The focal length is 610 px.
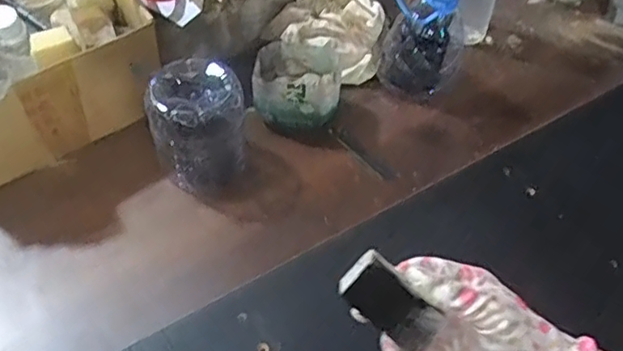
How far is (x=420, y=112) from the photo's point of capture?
0.73 meters

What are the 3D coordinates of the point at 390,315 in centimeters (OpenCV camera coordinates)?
(5.2, 9.2, 39.9)

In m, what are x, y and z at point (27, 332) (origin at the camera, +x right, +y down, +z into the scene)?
(-0.251, 0.139, 0.536)

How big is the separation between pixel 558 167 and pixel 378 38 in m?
0.35

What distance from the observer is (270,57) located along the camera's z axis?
0.74m

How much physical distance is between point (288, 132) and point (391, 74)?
0.16 m

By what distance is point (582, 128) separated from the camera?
0.47 meters

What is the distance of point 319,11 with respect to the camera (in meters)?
0.80

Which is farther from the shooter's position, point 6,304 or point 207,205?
point 207,205

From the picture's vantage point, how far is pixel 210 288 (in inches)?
22.90

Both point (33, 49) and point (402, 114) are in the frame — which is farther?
point (402, 114)

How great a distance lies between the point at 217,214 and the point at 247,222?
1.35 inches

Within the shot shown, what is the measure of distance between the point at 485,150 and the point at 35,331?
1.669 ft

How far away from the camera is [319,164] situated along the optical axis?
69.9 cm

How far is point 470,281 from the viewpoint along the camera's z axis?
431mm

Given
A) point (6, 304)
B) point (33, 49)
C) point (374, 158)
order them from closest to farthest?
point (6, 304), point (33, 49), point (374, 158)

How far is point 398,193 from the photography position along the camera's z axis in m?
0.66

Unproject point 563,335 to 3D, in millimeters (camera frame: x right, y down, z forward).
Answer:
(168, 107, 404)

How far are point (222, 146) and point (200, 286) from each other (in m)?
0.16

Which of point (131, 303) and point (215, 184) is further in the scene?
point (215, 184)

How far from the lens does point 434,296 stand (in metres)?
0.40

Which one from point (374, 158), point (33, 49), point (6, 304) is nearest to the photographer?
point (6, 304)

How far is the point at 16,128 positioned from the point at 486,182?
1.550ft
